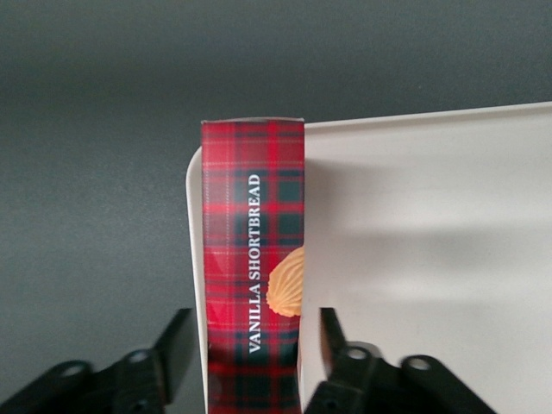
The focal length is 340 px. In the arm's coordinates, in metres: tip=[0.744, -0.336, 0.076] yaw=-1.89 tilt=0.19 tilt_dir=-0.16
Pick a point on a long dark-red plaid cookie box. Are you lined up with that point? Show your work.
Long dark-red plaid cookie box: at (254, 157)
Going straight down, the gripper lands at: (253, 318)
Gap right in the picture ≈ 0.005 m
Gap up in the picture ≈ 0.072 m
Picture right, in the arm's axes = (cos(yaw), sin(yaw)) = (cos(-1.89), sin(-1.89)) = (-0.314, -0.949)
Picture up, in the arm's axes = (-sin(yaw), cos(yaw)) = (0.949, -0.314)
Move = gap right × picture right + gap up × picture up = 0.005 × (-0.314, -0.949) + 0.072 × (0.949, -0.314) = (0.067, -0.027) m
New position = tip + move = (0.744, -0.336) + (0.067, -0.027) = (0.811, -0.363) m
Length of the move = √(0.067² + (-0.027)²) = 0.072 m
Lined up (within 0.02 m)? 0.072 ≥ 0.02, so no
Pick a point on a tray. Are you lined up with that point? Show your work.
Tray: at (428, 206)
Going straight down, the gripper lands at: (253, 318)
Gap right in the picture ≈ 0.113 m
Gap up in the picture ≈ 0.055 m
Picture right, in the arm's axes = (cos(yaw), sin(yaw)) = (cos(-1.89), sin(-1.89)) = (-0.314, -0.949)
Picture up, in the arm's axes = (-sin(yaw), cos(yaw)) = (0.949, -0.314)
Move = gap right × picture right + gap up × picture up = 0.113 × (-0.314, -0.949) + 0.055 × (0.949, -0.314) = (0.017, -0.125) m
New position = tip + move = (0.744, -0.336) + (0.017, -0.125) = (0.761, -0.461) m
Length of the move = √(0.017² + (-0.125)²) = 0.126 m
Lined up (within 0.02 m)? 0.126 ≥ 0.02, so no
